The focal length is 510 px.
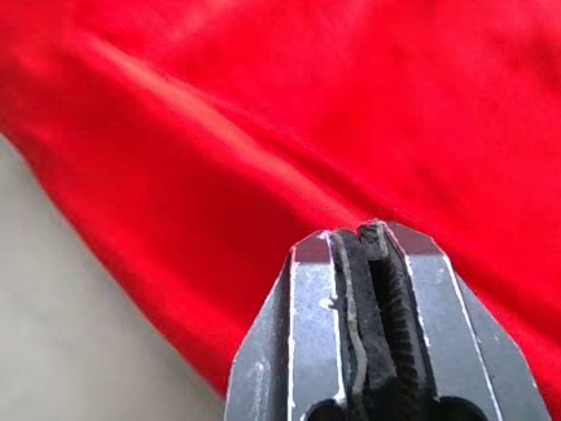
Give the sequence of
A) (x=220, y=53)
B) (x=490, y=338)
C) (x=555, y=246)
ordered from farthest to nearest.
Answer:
(x=220, y=53), (x=555, y=246), (x=490, y=338)

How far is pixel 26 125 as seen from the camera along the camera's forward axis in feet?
0.555

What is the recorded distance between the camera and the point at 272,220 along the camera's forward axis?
133 mm

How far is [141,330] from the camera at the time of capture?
13.3 centimetres

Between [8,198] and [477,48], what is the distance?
0.153 m

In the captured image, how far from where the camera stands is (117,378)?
12.9cm

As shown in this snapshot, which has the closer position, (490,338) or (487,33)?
(490,338)

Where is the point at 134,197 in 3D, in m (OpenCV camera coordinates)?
(-0.042, -0.004, 0.148)

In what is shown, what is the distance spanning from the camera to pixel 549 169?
0.135 m

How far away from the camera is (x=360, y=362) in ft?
0.205

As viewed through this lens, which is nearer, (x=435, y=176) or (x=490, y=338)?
(x=490, y=338)

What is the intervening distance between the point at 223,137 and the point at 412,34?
0.071 metres

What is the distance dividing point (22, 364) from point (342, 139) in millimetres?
107

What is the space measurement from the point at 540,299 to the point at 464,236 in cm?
2.5

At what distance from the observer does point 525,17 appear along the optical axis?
153 millimetres

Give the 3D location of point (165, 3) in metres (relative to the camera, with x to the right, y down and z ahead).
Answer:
(-0.042, -0.076, 0.185)

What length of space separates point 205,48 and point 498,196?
0.350ft

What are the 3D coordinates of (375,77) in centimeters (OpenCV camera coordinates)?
(3.0, -4.3, 16.0)

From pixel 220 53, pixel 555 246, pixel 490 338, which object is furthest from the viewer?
pixel 220 53

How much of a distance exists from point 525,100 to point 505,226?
40 millimetres

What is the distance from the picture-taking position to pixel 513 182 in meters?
0.137

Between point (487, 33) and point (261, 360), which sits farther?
point (487, 33)

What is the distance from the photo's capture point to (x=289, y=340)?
0.065m
